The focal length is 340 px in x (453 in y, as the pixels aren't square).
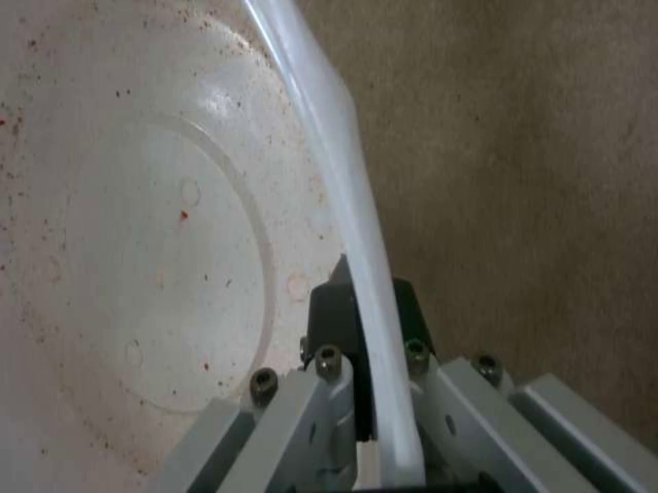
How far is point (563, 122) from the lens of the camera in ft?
1.962

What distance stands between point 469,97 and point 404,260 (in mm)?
301

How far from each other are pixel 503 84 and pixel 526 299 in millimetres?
332

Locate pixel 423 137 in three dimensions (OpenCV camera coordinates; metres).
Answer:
(0.198, -0.180, 0.705)

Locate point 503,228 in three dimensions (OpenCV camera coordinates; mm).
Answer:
(357, -35, 689)

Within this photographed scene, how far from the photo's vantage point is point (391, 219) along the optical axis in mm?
788

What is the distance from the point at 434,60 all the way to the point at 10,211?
668 mm

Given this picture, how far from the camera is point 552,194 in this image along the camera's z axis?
0.632 m

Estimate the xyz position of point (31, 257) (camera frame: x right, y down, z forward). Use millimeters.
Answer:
(-150, 2, 167)

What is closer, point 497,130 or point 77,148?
point 77,148

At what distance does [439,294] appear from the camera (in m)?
0.787

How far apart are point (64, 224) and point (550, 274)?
0.766 metres

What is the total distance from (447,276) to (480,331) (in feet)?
0.391

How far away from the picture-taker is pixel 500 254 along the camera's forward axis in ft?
2.313

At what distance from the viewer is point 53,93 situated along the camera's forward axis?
0.510 ft

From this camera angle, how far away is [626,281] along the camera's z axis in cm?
61.8

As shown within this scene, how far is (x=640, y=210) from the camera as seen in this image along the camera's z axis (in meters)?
0.581

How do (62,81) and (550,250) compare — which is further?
(550,250)

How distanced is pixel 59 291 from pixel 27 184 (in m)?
0.042

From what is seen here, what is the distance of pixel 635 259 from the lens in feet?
1.977

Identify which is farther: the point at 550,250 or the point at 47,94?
the point at 550,250
